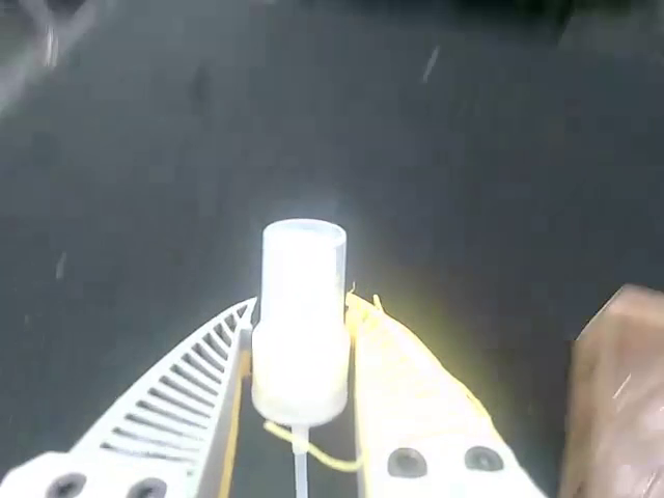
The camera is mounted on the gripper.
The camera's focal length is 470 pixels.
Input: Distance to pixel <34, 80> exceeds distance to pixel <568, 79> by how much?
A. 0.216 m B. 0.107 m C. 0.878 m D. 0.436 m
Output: B
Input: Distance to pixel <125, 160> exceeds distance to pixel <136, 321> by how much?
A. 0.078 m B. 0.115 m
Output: A
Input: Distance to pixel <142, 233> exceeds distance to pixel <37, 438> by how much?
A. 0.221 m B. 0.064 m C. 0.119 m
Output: B
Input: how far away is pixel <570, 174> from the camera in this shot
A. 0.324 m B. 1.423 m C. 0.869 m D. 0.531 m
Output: A
